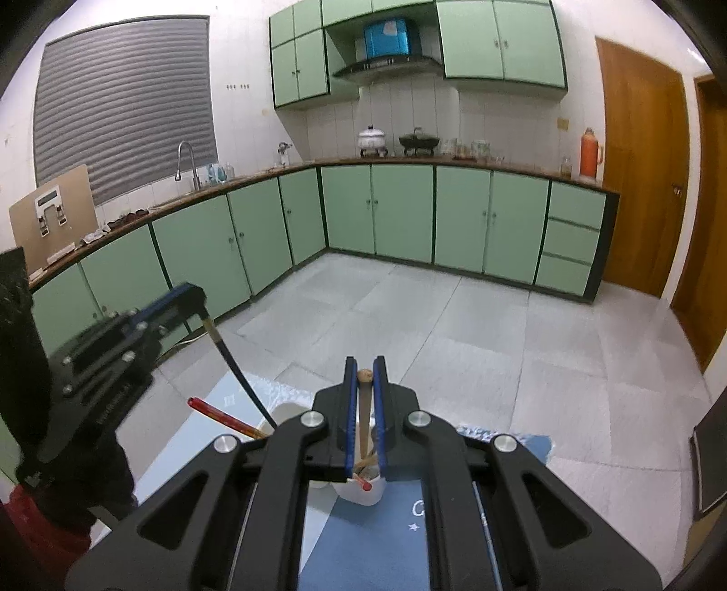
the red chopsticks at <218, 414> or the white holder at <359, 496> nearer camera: The red chopsticks
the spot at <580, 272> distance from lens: 1.37 metres
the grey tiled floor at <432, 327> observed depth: 1.42 metres
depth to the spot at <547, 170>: 1.45 metres
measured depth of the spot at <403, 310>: 1.57 metres
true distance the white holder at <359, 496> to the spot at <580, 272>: 1.79 metres
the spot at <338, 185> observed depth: 2.01 metres
